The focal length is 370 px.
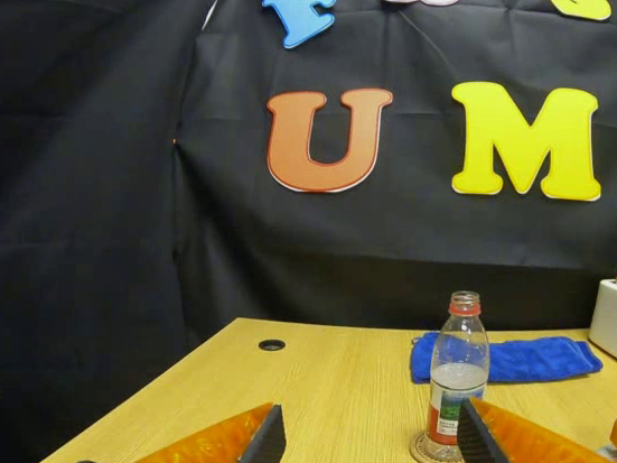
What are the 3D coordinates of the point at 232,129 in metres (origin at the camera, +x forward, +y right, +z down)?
(0.834, -0.196, -0.285)

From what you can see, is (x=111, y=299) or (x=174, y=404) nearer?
(x=174, y=404)

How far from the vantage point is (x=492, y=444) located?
0.289ft

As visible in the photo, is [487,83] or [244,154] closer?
[487,83]

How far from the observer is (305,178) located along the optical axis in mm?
775

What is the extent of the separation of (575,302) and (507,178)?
35.0 cm

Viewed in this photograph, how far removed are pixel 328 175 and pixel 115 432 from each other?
2.174ft

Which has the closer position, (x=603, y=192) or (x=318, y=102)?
(x=603, y=192)

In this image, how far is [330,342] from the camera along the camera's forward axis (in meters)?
0.661

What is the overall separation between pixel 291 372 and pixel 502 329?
0.470 meters

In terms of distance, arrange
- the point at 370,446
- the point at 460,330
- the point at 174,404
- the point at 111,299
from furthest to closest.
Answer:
1. the point at 111,299
2. the point at 174,404
3. the point at 370,446
4. the point at 460,330

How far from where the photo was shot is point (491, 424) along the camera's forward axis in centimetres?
10.2

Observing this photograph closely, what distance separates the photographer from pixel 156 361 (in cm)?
78.3

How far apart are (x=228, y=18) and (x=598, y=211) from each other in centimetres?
114.1

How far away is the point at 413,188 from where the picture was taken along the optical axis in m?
0.699

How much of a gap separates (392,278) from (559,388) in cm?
41.4

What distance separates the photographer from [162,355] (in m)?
0.801

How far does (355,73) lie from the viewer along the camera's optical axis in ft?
2.507

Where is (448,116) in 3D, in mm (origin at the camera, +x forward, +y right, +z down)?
(678, 286, -287)

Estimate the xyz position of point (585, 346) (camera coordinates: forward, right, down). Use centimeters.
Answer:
(46.0, 48.9, 23.2)

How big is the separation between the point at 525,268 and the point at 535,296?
0.080m

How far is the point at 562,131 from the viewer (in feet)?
1.928

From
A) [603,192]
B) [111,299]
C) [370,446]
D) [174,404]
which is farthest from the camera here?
[111,299]
